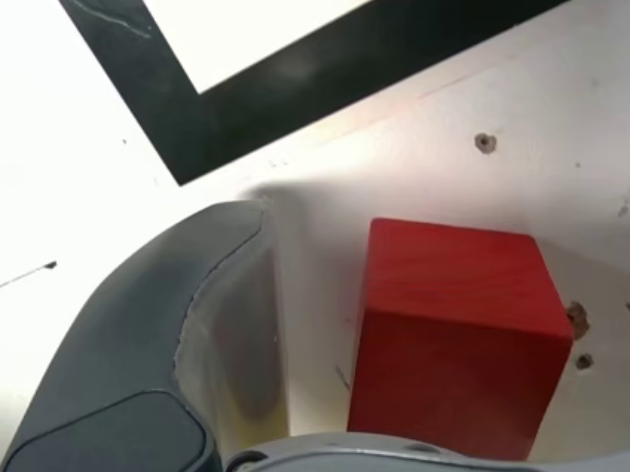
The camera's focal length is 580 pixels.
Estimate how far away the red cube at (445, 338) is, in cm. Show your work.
Actual span ≈ 3.8 cm
Endpoints: (359, 329), (567, 353)
Span in the image = √((567 − 359)² + (353 − 329)²) = 209 px
Depth = focal length × actual span ÷ span in the image = 580 × 3.8 ÷ 209 = 10.5 cm
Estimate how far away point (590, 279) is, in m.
0.14
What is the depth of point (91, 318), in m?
0.09
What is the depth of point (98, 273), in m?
0.17
